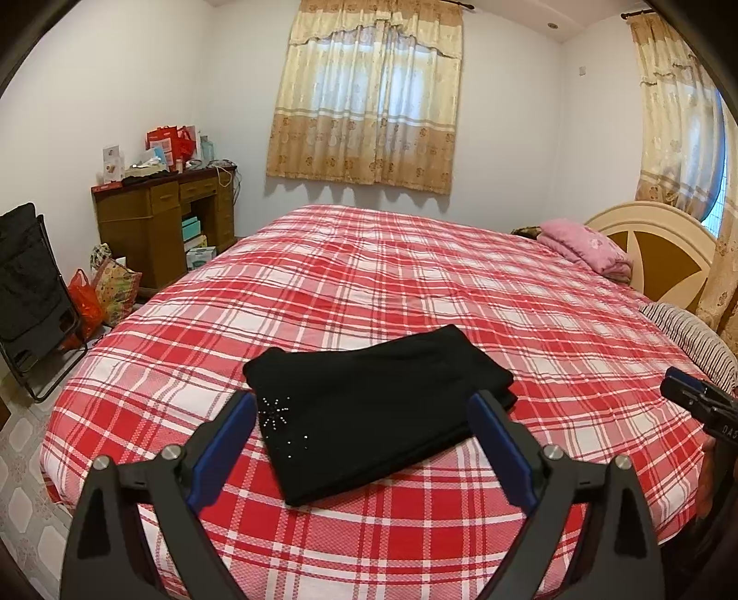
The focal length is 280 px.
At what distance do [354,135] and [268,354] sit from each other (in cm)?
208.1

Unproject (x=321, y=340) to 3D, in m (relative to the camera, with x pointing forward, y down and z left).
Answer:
(0.377, 0.033, 0.050)

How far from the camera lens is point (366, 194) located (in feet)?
6.980

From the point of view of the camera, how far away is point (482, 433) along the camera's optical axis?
98 millimetres

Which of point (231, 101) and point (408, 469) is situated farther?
point (231, 101)

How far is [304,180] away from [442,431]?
2.251 m

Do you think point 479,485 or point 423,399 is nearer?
point 479,485

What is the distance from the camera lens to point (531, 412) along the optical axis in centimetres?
29.3

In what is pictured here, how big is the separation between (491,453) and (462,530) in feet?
0.511

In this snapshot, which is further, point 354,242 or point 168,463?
point 354,242

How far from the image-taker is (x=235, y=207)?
2173 mm

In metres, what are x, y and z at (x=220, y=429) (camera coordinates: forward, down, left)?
(0.081, 0.038, 0.046)

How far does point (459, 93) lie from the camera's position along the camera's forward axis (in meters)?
1.624

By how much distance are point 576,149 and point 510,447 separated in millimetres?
2553

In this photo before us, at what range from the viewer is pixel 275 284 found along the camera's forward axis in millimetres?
491

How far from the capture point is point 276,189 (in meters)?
2.115

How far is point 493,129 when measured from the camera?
174.5 centimetres

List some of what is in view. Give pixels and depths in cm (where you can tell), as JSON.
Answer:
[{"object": "red plaid bed", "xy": [415, 277], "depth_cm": 62.4}, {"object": "striped pillow", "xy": [692, 332]}, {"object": "brown desk", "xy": [161, 217], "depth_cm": 124.4}, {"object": "black folding chair", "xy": [27, 286]}, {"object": "headboard", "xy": [655, 240]}, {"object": "pink folded blanket", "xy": [586, 249], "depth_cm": 107.4}]
